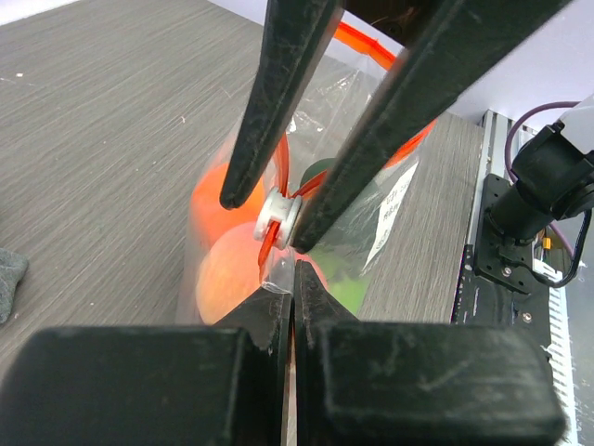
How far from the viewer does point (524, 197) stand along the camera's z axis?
16.71 inches

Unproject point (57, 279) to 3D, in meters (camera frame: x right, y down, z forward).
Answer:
(-0.208, 0.047, 0.312)

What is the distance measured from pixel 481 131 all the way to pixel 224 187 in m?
0.660

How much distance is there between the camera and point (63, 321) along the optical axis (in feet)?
0.961

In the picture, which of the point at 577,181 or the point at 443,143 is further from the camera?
the point at 443,143

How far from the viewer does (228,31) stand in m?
0.650

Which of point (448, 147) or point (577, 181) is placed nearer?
point (577, 181)

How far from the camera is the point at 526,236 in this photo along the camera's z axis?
0.448 meters

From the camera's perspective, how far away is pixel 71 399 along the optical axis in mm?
30

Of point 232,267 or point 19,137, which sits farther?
point 19,137

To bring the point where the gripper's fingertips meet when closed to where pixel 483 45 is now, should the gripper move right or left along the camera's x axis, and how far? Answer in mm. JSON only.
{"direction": "right", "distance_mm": 37}

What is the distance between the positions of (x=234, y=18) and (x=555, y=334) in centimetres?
71.4

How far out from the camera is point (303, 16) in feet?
0.233

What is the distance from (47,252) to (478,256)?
1.492 ft

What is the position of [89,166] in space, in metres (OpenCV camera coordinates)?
(-0.227, -0.063, 0.394)

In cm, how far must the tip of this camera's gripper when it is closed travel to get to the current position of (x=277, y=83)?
8.5

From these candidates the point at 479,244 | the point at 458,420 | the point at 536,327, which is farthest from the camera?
the point at 479,244

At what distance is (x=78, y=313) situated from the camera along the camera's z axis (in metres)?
0.299

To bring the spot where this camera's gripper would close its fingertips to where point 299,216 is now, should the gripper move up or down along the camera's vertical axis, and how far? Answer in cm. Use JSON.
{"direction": "up", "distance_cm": 1.9}

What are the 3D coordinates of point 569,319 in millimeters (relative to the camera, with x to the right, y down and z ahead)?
(315, 109, 416)

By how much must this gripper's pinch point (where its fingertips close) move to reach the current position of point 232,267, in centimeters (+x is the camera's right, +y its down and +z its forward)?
(-3.5, 0.7, 5.8)

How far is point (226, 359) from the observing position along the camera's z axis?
3.3 cm

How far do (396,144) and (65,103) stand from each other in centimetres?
49.5

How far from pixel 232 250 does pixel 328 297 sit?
0.124 metres

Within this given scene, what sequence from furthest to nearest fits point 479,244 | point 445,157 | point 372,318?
point 445,157 > point 479,244 > point 372,318

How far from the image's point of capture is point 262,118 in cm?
8.3
